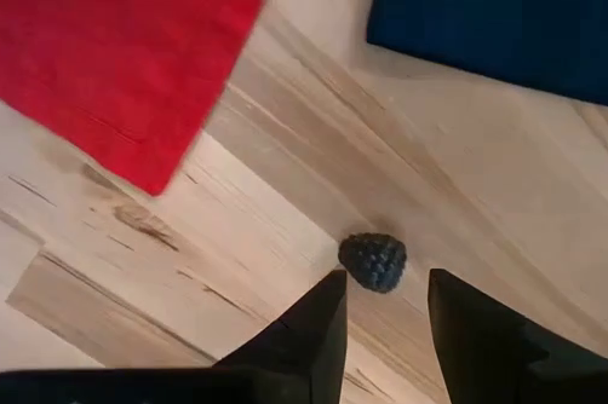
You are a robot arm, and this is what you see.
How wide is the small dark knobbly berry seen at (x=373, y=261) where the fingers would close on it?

about 26 mm

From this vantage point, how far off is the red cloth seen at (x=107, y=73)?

about 144 mm

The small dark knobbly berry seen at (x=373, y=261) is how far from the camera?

about 150 mm

